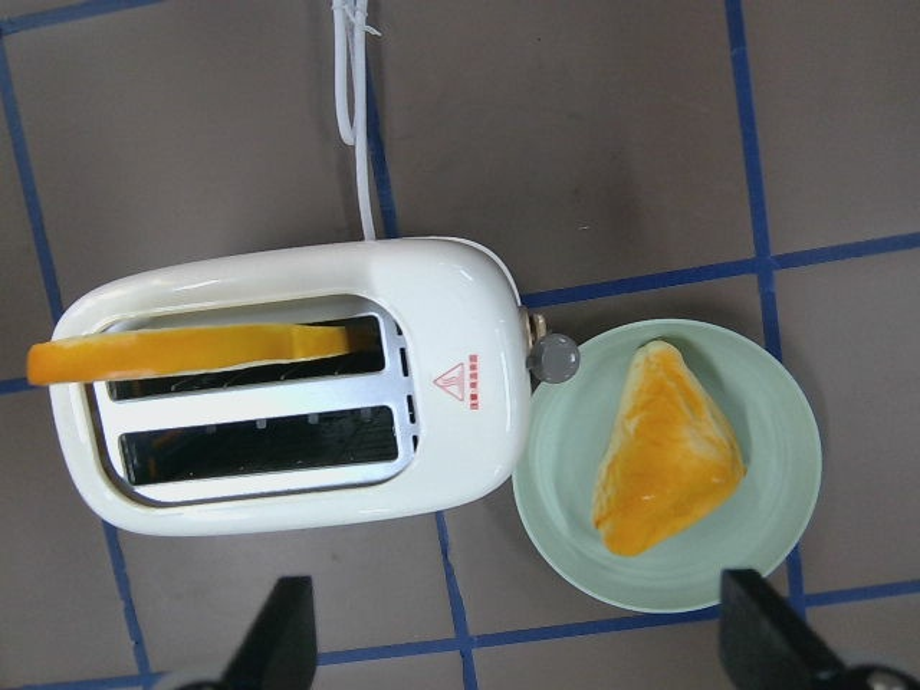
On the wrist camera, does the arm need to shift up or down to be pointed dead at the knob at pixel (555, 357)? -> up
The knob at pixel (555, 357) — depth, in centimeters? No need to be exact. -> around 32 cm
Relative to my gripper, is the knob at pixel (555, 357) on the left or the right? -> right
